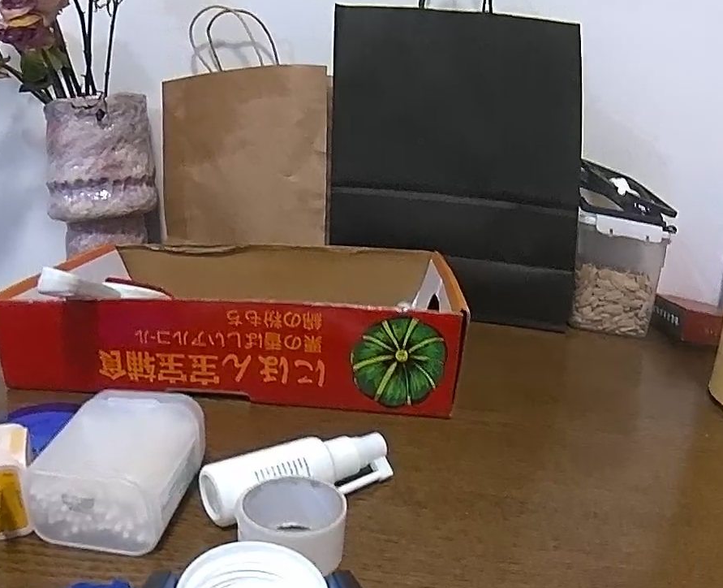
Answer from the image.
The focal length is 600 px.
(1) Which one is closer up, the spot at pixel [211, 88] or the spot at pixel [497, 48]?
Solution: the spot at pixel [497, 48]
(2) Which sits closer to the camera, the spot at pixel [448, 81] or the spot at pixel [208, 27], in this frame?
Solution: the spot at pixel [448, 81]
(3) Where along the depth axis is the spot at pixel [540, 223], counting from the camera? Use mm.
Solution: 609 mm
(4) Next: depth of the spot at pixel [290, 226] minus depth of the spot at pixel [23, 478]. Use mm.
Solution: 449 mm
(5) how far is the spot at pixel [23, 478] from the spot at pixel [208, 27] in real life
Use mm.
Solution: 644 mm
